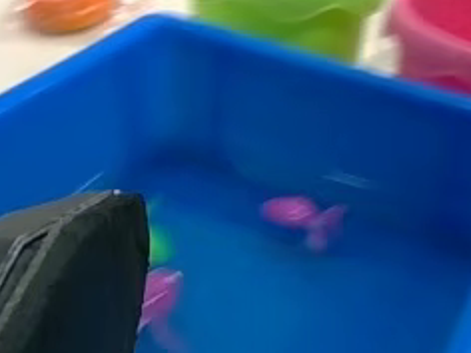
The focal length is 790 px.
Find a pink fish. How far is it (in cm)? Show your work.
Location: (286, 212)
Endpoints: (262, 213), (338, 231)
Span in the image = sqrt((338 - 262)^2 + (231 - 213)^2) = 78 px
True span: about 3.6 cm
Depth = focal length * true span / span in the image = 790 * 3.6 / 78 = 36.5 cm
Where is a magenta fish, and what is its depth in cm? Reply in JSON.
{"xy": [162, 294], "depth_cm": 30.3}
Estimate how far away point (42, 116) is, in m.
0.295
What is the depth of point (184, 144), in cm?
37.4
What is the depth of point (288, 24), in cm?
38.3
